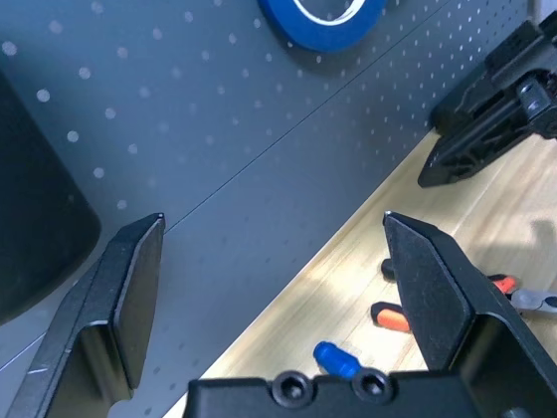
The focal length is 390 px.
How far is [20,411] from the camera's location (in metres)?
0.059

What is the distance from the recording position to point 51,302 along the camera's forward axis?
0.814 feet

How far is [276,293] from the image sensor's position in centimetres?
37.9

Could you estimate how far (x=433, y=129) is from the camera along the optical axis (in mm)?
529

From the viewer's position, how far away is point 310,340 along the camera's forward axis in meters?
0.321

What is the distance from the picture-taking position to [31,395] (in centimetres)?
6.2

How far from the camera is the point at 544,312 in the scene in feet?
0.918

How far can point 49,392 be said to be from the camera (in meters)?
0.063

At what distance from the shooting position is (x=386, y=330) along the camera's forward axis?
0.308 meters
